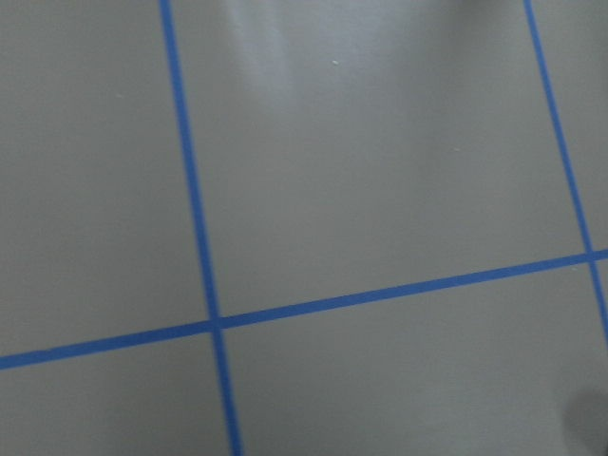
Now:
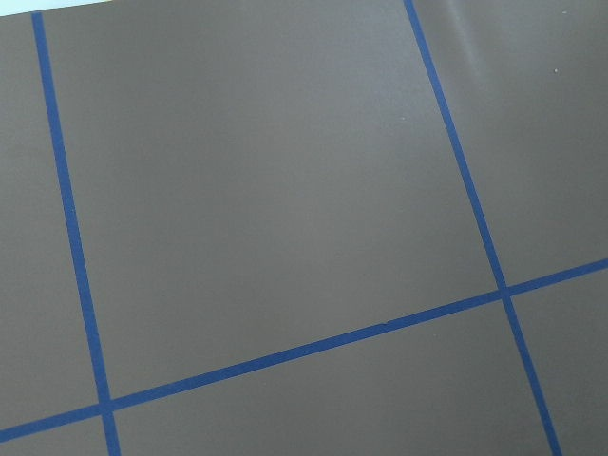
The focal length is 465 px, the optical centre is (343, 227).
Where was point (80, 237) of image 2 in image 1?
out of view
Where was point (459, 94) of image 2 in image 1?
[212, 76]
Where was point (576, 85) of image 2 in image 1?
[366, 83]
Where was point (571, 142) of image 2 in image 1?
[345, 149]
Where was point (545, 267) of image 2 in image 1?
[282, 294]
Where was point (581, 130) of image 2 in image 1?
[362, 136]
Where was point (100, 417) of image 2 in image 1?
out of view
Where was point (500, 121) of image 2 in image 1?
[259, 114]
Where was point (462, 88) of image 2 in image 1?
[217, 70]
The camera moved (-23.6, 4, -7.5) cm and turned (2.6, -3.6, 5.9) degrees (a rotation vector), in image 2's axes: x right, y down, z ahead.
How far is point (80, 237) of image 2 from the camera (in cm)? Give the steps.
Match in image 1: out of view, so can't triangulate
Depth by eye ≈ 42.8 cm
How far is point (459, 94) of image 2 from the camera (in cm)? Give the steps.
Match in image 1: (212, 76)
Lens distortion: small
With the camera's turn undone = (212, 76) rotated by (-2.6, 3.6, -5.9) degrees = (231, 114)
Parallax in x = 231 - 459 = -228 px
Pixels from centre = 231 - 343 = -112 px
Depth = (focal length × move right - pixels from centre × move ahead) / parallax = (465 × (-23.6) - (-112) × (-7.5)) / (-228) = (-10974 - 840) / (-228) = -11814 / (-228) = 51.8 cm
